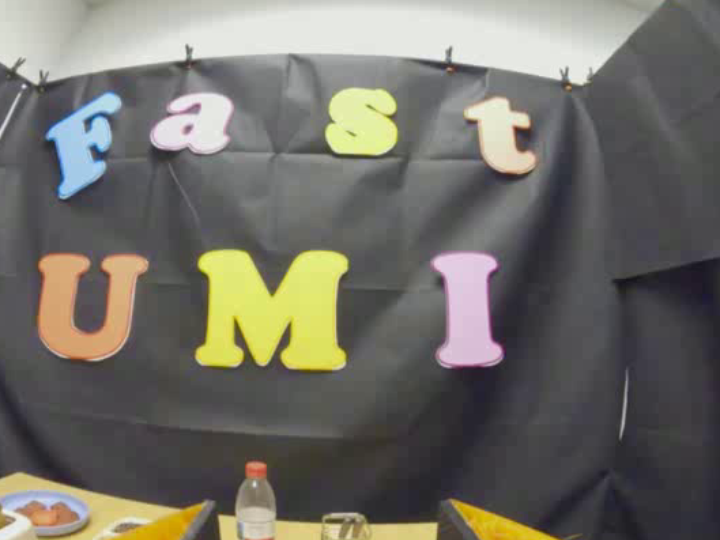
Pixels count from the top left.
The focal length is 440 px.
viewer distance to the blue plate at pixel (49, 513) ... 523mm.
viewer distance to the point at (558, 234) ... 1092mm.
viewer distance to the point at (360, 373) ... 968mm.
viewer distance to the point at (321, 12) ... 1319mm.
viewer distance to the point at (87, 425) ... 850mm.
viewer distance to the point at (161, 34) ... 1248mm.
